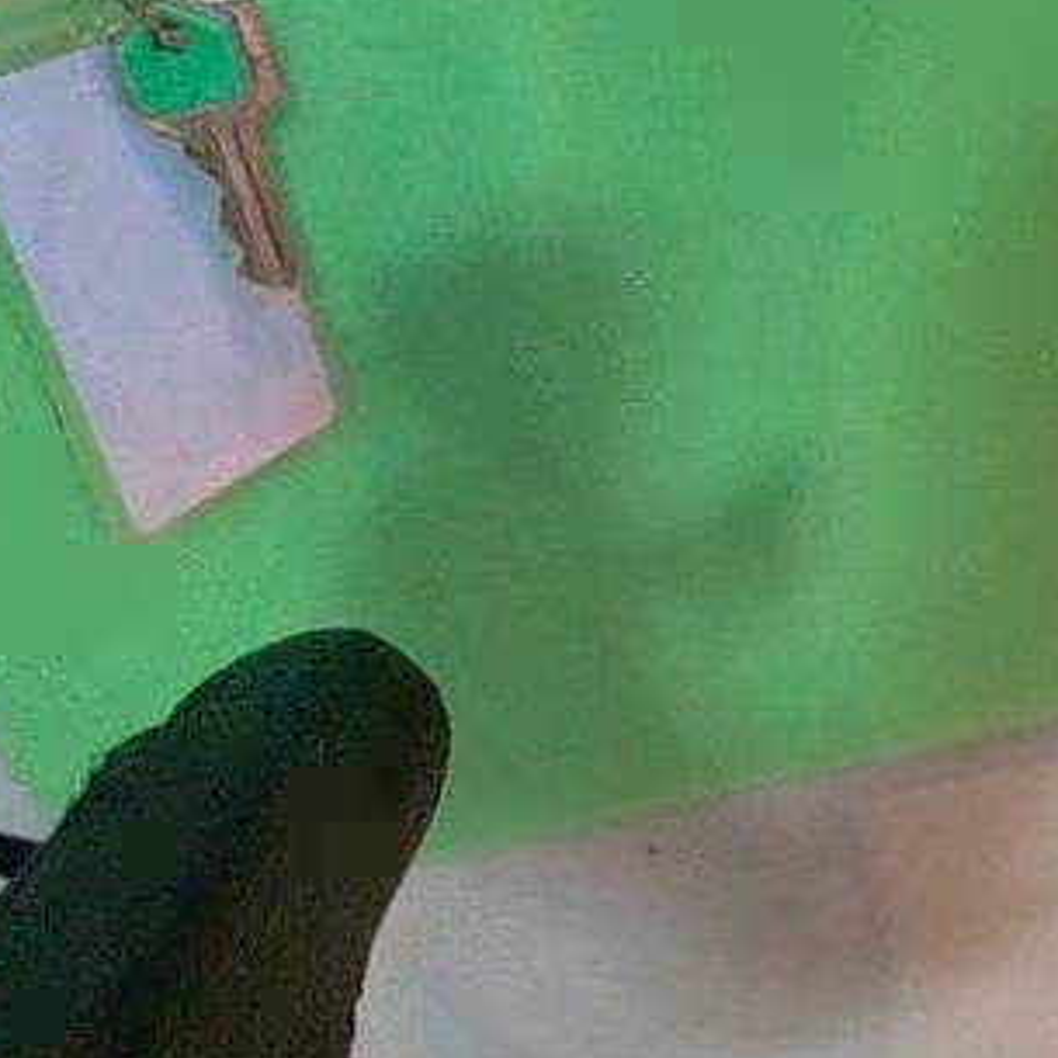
So how long's the tag seen at (195,365)? (in cm)
Answer: 7.7
Does the tag seen at (195,365) measure wider than 1 cm across? True or false?
Answer: True.
How far is the tag seen at (195,365) from where the picture was taken? (in cm)
Answer: 24.8
